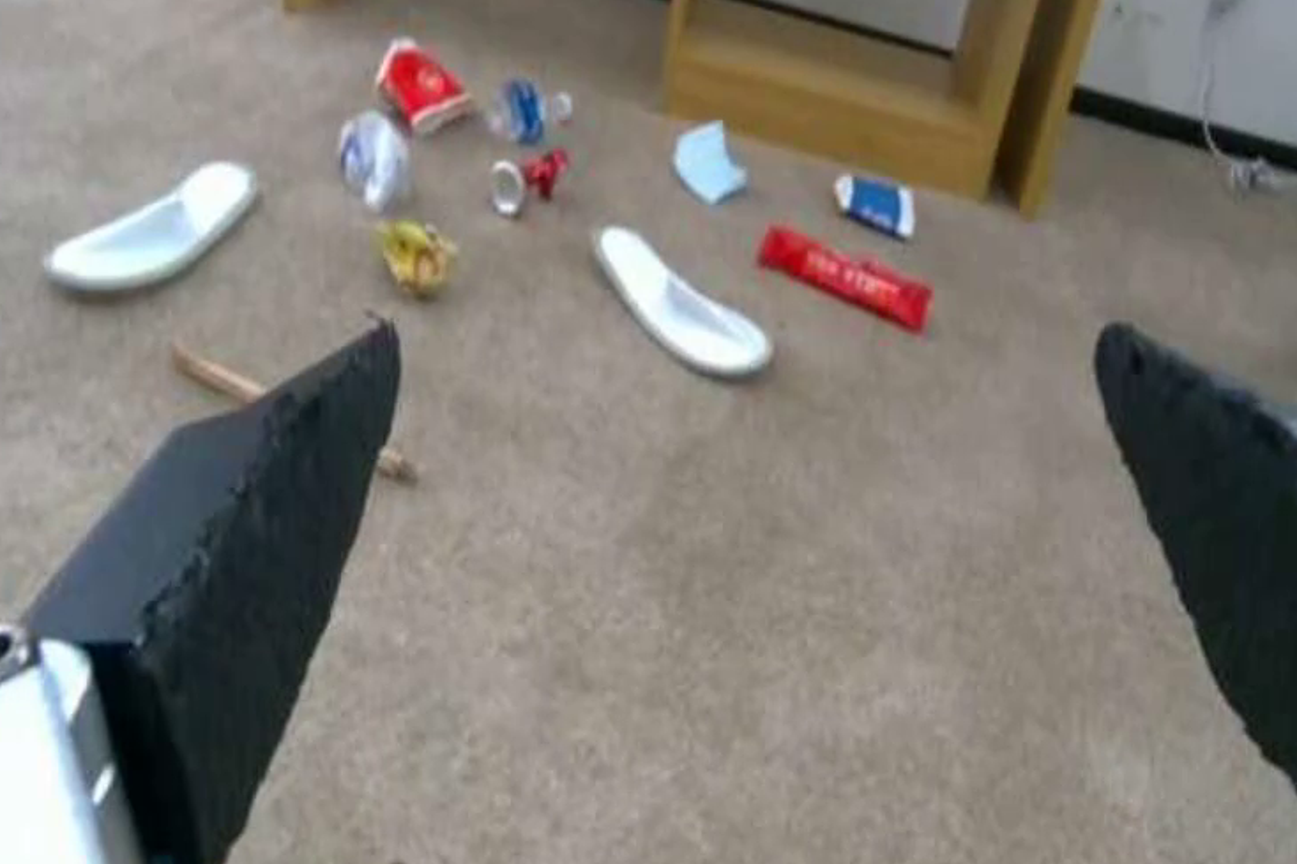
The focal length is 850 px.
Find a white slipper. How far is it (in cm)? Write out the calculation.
Location: (707, 336)
Endpoints: (594, 247), (755, 371)
Apparent span = √((755 - 594)² + (371 - 247)²) = 203 px
Physical span ≈ 24.2 cm
Depth = focal length × physical span / apparent span = 850 × 24.2 / 203 = 101.3 cm
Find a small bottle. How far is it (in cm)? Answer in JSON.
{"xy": [518, 115], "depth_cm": 125.8}
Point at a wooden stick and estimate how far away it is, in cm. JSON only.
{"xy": [223, 380], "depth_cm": 77.6}
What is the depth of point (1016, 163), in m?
1.47
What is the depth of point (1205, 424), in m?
0.09
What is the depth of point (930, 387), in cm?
100.2
